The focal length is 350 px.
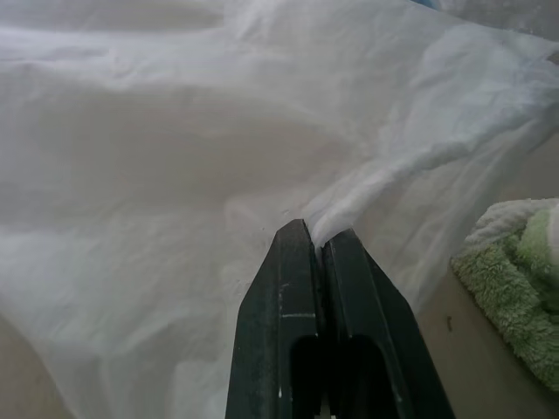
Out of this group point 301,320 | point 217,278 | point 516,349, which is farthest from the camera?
point 516,349

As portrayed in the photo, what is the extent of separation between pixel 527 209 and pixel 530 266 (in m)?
0.04

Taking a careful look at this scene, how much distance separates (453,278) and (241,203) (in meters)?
0.15

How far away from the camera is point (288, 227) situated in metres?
0.08

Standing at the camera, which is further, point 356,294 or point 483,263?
point 483,263

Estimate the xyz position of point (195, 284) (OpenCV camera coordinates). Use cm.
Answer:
(-2.4, 2.2, 10.0)

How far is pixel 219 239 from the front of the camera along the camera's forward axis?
0.361 feet

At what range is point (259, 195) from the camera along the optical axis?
11.8 cm

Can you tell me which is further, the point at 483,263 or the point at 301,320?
the point at 483,263

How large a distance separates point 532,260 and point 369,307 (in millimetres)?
212

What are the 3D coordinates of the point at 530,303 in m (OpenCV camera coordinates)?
(0.155, 0.058, 0.211)

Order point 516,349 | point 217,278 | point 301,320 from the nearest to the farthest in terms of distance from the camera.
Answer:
point 301,320 < point 217,278 < point 516,349

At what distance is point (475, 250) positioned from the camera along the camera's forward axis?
0.22m

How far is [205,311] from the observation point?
9.6cm

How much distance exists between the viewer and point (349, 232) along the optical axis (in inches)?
3.08

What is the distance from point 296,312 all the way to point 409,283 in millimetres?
69

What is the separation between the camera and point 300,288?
0.07 meters

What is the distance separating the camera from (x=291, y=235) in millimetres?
79

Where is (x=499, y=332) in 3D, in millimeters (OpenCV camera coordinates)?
(127, 71, 198)

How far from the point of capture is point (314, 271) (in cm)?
7.0
